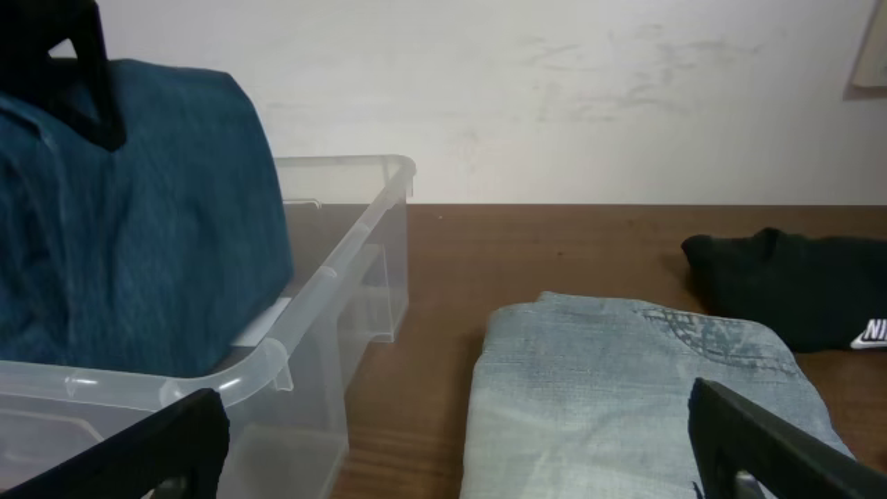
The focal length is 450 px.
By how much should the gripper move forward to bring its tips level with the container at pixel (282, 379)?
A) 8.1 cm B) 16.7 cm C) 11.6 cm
A
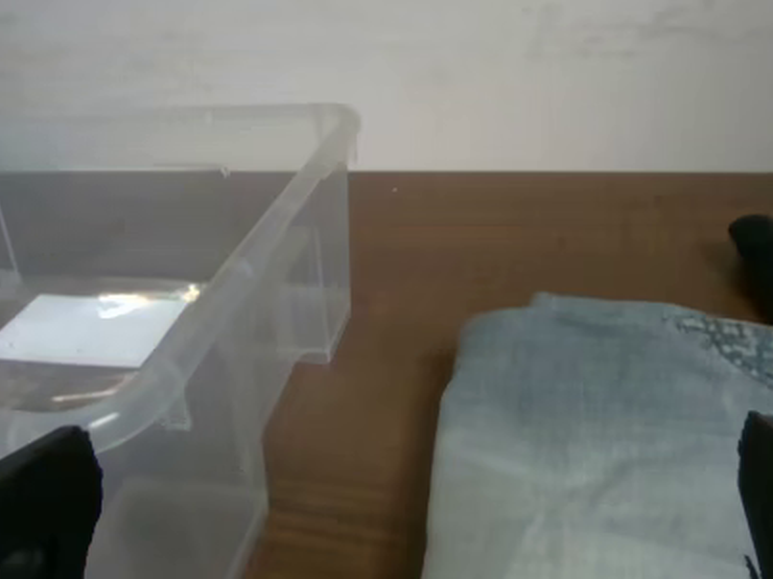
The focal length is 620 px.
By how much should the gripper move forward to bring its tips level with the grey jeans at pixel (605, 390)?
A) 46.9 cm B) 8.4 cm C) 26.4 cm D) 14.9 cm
D
